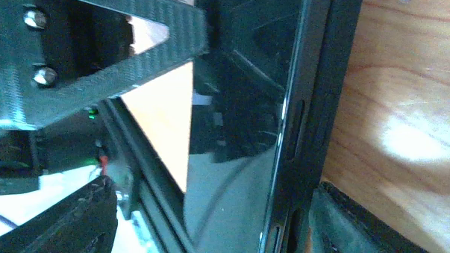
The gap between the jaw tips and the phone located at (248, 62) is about 0.044 m.
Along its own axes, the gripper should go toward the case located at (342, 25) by 0.034 m right and 0.052 m up.
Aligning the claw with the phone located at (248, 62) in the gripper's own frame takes 0.011 m right and 0.035 m up.
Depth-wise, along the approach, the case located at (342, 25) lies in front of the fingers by 0.010 m.
